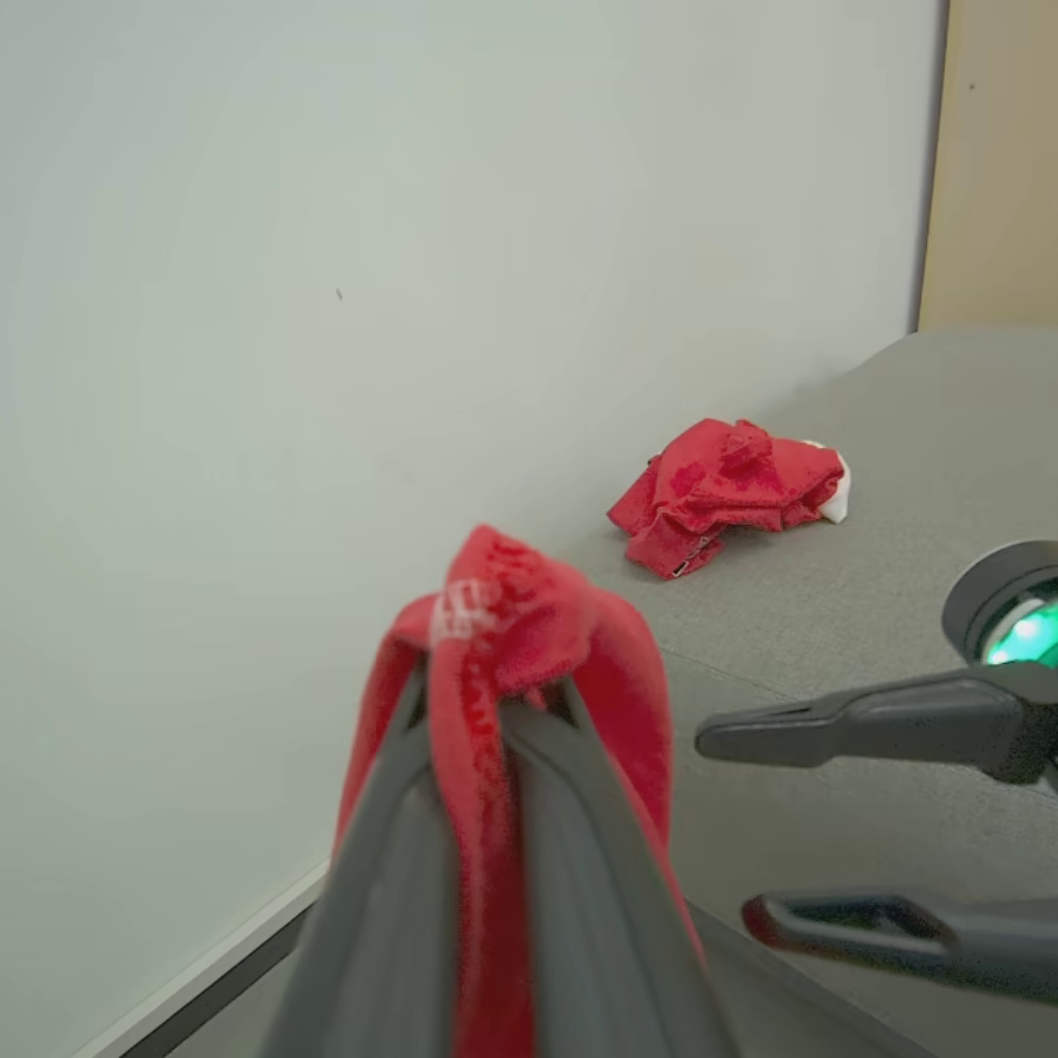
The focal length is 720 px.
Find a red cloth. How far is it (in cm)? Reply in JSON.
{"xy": [735, 475], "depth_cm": 60.5}
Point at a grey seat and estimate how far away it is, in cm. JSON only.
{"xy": [1016, 435], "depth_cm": 70.7}
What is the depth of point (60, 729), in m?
0.535
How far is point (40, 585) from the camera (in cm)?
50.4
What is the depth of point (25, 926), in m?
0.549
